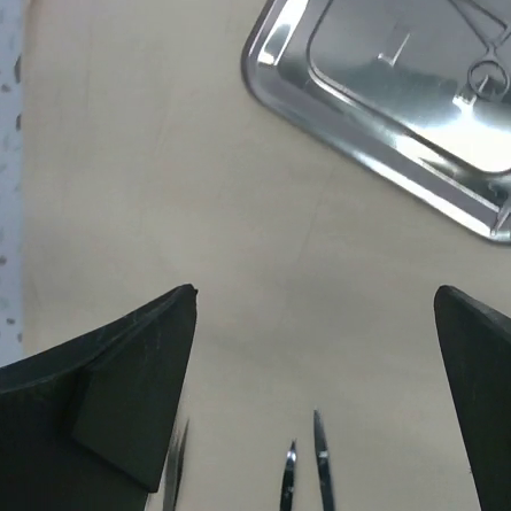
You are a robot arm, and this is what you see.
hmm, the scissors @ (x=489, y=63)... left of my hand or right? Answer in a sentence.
The scissors @ (x=489, y=63) is positioned to the gripper's right.
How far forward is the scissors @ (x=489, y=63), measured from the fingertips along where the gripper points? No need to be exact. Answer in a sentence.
In the pointing direction, the distance still to close between the jaws and the scissors @ (x=489, y=63) is 20 cm.
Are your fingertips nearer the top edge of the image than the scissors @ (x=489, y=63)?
No.
